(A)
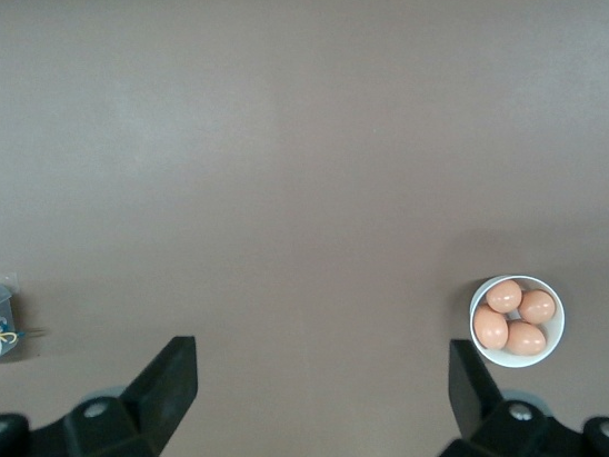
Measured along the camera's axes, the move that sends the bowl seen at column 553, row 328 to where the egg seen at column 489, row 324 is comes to 8.5cm to the left, 0.9cm up and 0.9cm back.
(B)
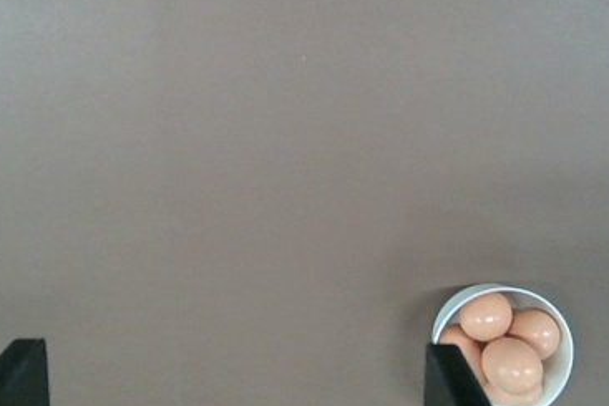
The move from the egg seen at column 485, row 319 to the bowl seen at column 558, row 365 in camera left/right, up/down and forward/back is 6.7cm to the right, 4.4cm down and 1.4cm forward.
